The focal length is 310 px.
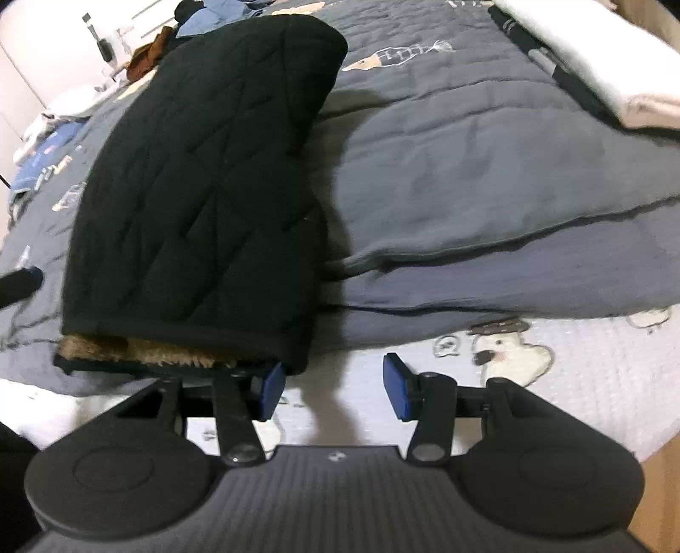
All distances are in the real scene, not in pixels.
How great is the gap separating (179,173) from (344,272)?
116mm

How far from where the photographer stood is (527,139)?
0.183 m

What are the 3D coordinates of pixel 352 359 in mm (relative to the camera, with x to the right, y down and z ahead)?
(9, 42, 176)

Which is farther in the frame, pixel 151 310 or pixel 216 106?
pixel 216 106

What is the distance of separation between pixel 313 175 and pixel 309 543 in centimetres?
22.0

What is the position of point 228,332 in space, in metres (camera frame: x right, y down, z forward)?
(-0.051, 0.023, 0.142)

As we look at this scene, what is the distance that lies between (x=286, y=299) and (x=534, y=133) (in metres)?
0.213

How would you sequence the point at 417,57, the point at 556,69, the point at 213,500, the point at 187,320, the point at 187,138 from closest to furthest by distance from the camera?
1. the point at 213,500
2. the point at 187,320
3. the point at 187,138
4. the point at 556,69
5. the point at 417,57

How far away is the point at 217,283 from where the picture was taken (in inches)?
5.88

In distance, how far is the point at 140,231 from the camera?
0.516 feet

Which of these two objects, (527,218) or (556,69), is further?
(556,69)

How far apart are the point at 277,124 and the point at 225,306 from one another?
0.378 feet

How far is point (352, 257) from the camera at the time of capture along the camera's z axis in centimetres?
17.9

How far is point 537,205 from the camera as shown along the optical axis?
16.3 cm

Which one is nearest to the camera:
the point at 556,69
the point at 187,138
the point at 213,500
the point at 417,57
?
the point at 213,500

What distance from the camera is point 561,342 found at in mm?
144

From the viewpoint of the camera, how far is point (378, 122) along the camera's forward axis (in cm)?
23.0

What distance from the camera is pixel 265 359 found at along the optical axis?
142mm

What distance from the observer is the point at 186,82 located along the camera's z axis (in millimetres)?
188

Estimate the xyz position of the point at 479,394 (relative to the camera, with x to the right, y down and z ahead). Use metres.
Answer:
(0.046, 0.036, 0.091)

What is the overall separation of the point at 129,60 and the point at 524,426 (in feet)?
7.950

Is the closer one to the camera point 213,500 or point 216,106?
point 213,500

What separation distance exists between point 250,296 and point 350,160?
12.7 cm
